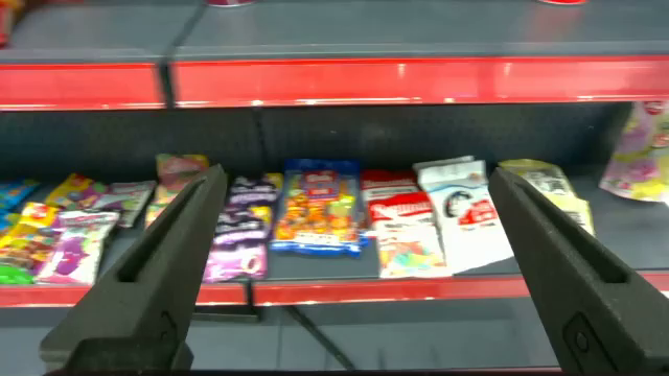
Operator: Which of these is closer to the viewer: the surface at (243, 104) or the surface at (38, 227)?
Robot: The surface at (243, 104)
Operator: How much distance separates the camera from the snack bags at (313, 209) in cm? No need to be exact.
Robot: 67 centimetres
Operator: Is it the surface at (370, 16) or the surface at (392, 303) that's farther from the camera?
Robot: The surface at (392, 303)
Operator: Tell me the distance from the viewpoint to the surface at (496, 272). Use cm. No need to be exact.
Robot: 62 centimetres
Operator: the camera and the surface at (376, 356) more than 180 centimetres apart?
Robot: No
Operator: So how far away from us is the surface at (420, 170) in this picture in cm? No need to be exact.
Robot: 71 centimetres
